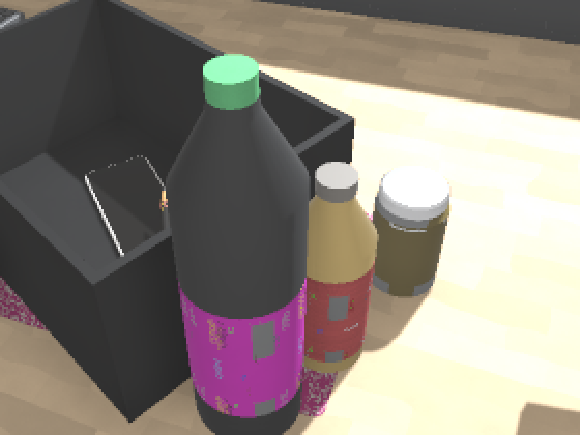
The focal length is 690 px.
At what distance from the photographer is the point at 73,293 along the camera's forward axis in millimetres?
484

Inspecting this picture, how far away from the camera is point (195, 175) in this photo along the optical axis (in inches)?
15.16

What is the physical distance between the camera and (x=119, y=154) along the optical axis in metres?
0.81

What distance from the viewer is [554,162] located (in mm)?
811

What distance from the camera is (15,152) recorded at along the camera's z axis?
77.9cm
